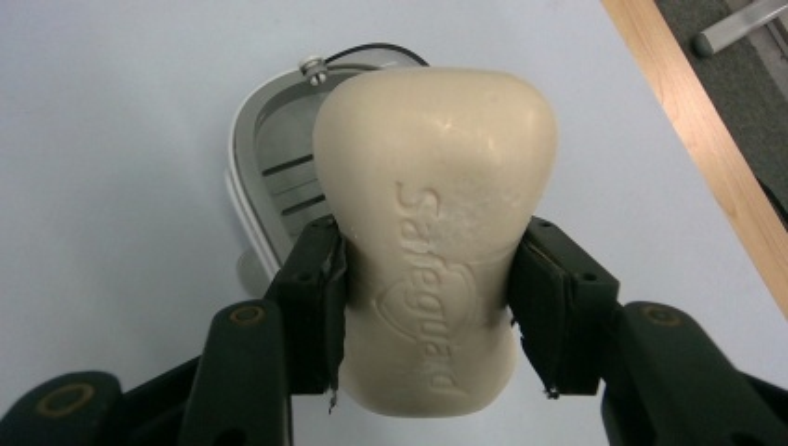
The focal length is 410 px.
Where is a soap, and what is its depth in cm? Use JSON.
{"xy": [433, 136], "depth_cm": 7.5}
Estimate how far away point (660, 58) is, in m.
0.252
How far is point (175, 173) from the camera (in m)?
0.179
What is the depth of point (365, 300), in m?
0.090
